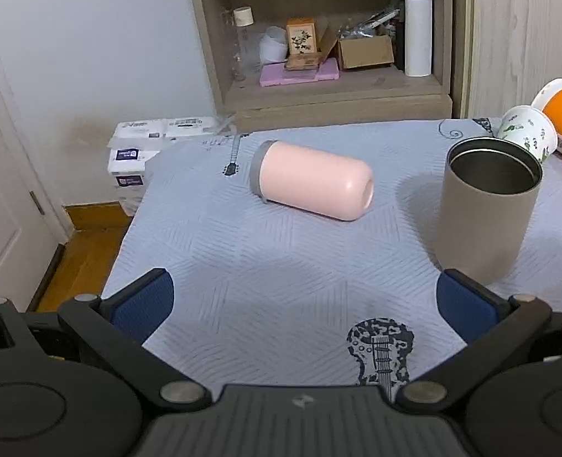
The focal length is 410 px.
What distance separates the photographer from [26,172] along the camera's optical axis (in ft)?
4.119

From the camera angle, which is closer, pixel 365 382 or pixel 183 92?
pixel 365 382

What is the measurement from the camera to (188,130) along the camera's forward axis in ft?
3.292

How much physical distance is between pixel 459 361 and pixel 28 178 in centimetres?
153.2

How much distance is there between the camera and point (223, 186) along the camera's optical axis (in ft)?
1.527

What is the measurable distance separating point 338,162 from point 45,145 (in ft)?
4.259

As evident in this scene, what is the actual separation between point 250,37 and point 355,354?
30.24 inches

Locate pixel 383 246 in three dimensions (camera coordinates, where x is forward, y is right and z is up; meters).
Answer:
(0.363, 0.091, -0.017)

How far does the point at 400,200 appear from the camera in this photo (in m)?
0.405

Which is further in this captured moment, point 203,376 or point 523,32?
point 523,32

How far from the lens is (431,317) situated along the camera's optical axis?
30.0 centimetres

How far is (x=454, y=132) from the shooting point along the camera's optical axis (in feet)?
1.579

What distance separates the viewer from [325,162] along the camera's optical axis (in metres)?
0.376

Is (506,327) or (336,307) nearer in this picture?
(506,327)

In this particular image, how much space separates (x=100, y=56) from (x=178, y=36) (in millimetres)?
261

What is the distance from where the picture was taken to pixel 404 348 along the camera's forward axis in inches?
11.23

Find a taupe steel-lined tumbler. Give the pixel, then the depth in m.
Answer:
(488,211), 0.257 m

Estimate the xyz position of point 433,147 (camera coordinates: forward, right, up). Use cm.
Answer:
(46.3, 18.3, 9.4)
